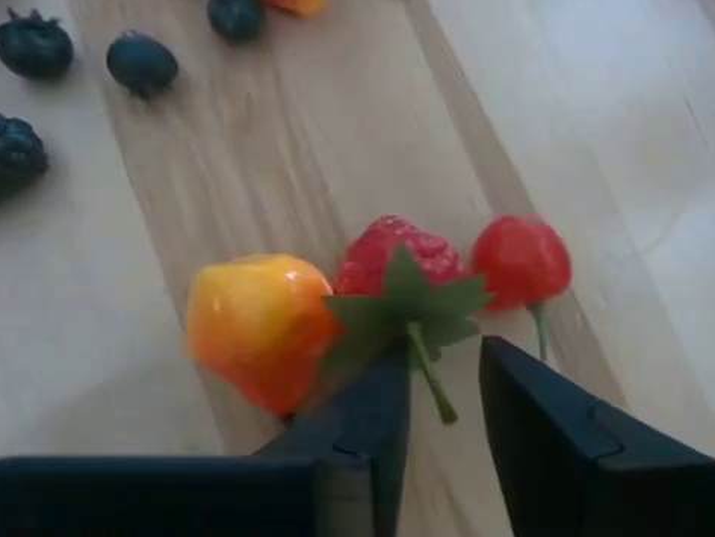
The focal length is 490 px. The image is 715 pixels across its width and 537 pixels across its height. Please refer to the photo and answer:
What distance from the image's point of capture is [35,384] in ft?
0.37

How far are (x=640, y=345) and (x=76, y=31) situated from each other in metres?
0.18

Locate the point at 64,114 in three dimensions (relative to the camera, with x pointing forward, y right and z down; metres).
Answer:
(0.127, -0.071, -0.038)

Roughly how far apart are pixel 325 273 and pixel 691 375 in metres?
0.12

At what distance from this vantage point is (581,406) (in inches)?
2.70

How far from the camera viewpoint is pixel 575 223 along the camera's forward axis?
0.472 feet

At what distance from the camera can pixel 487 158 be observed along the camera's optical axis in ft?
0.47

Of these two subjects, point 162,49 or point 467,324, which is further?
point 162,49

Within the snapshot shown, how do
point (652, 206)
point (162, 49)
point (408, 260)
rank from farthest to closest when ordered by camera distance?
point (652, 206) > point (162, 49) > point (408, 260)

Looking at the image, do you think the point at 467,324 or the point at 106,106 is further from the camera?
the point at 106,106

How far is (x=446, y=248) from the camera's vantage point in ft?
0.35

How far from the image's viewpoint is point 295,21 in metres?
0.14

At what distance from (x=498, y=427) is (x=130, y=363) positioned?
0.271 ft

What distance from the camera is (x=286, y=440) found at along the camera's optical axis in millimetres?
62

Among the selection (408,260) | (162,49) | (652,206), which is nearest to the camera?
(408,260)

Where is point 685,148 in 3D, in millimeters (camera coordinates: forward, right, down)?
(158, 113, -41)

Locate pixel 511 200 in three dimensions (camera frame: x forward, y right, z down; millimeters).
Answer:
(142, 46, -20)

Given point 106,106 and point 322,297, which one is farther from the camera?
point 106,106

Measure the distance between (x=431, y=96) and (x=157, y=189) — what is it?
0.08m

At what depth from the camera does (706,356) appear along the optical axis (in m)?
0.14

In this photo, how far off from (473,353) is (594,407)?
2.46 inches

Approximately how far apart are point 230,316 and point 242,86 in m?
0.07

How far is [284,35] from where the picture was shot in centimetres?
14.2
